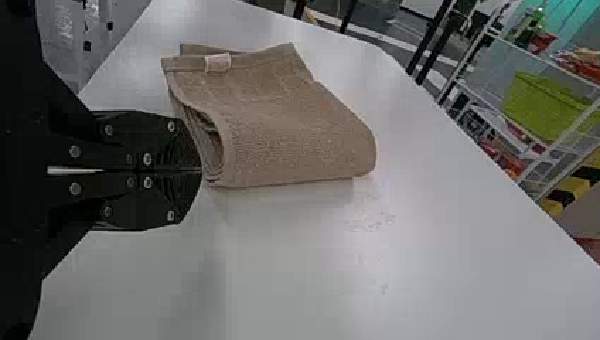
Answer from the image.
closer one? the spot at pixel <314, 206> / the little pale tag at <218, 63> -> The spot at pixel <314, 206>.
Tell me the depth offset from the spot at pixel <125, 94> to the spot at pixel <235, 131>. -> -7.0 centimeters.
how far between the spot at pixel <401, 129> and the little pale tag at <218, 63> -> 29.3 centimeters.
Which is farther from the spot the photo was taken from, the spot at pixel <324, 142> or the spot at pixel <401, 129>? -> The spot at pixel <401, 129>.
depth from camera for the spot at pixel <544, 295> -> 29.8 centimeters.
